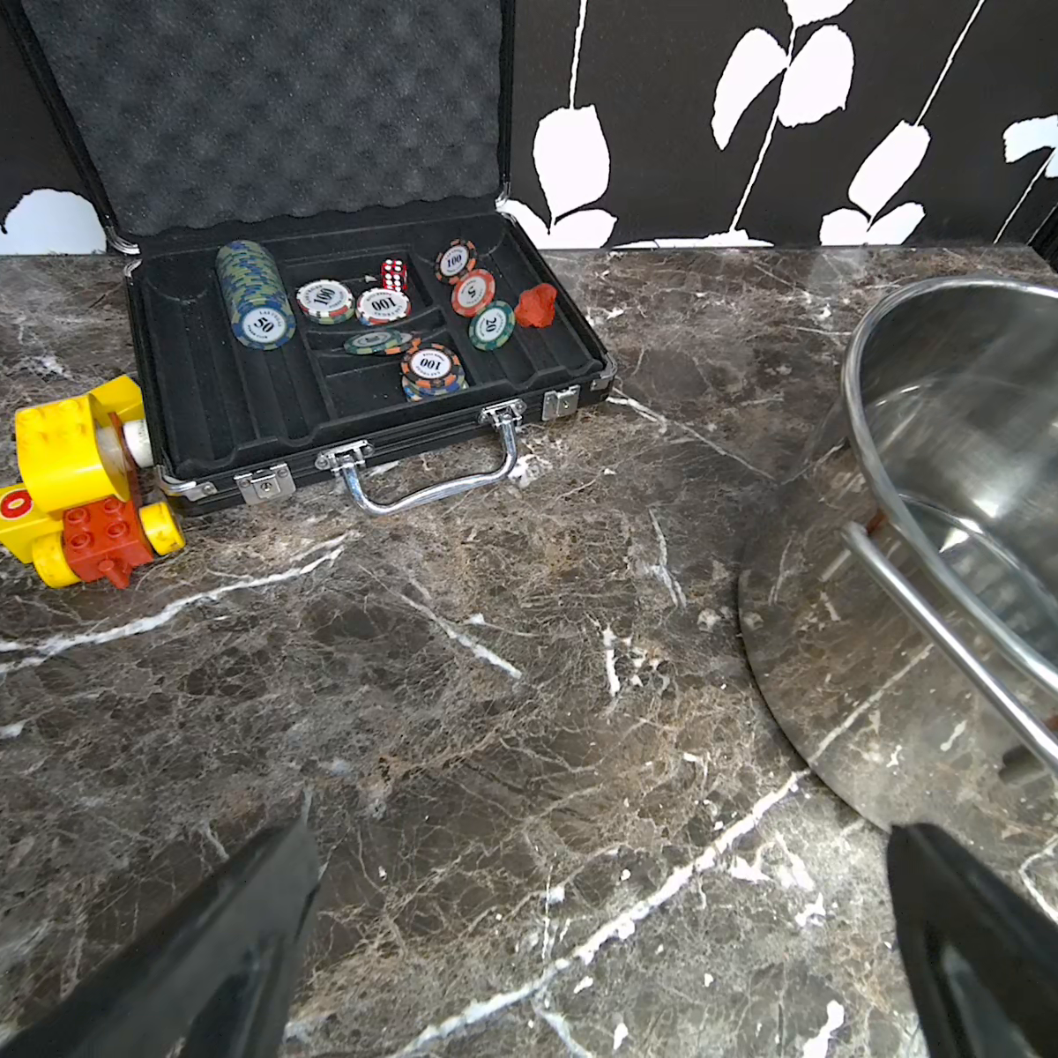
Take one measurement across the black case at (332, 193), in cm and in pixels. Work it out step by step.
True size ≈ 29.3 cm
Edge pixels: (128, 252), (510, 143)
Size in the image = √((510 − 128)² + (252 − 143)²) = 397 px
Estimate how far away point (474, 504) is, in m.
0.39
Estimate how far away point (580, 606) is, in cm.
36.5
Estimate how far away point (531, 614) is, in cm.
35.6
